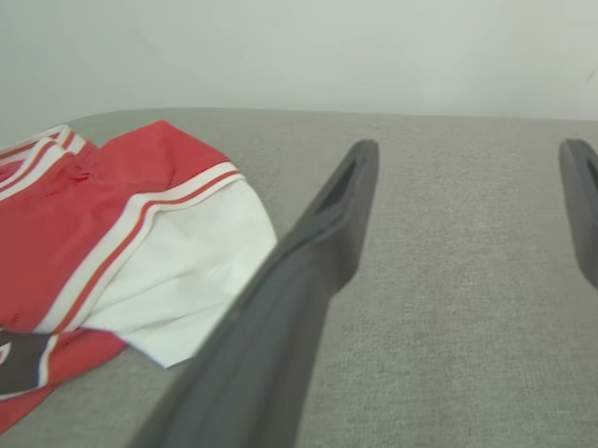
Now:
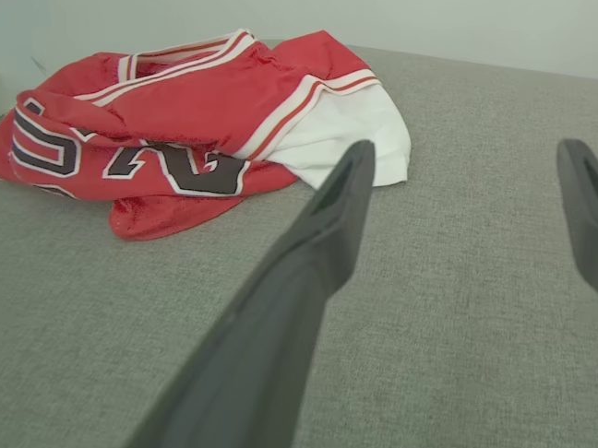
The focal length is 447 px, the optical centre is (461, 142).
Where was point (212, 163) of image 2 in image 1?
[4, 348]
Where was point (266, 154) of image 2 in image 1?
[80, 319]
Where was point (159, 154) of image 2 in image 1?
out of view
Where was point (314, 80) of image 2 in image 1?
[145, 200]
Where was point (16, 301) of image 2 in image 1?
out of view
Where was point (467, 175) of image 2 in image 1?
[352, 295]
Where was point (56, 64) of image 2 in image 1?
out of view
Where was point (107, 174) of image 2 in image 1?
out of view
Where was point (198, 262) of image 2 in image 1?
out of view
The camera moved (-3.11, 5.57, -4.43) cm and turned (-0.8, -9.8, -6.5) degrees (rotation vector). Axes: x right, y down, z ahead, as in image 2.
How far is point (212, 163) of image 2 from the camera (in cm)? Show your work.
Same point in image 1: (4, 348)
Lens distortion: too large to triangulate
Depth by eye ≈ 26.7 cm
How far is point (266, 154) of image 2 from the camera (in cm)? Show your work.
Same point in image 1: (80, 319)
Lens distortion: too large to triangulate
Depth by eye ≈ 27.8 cm
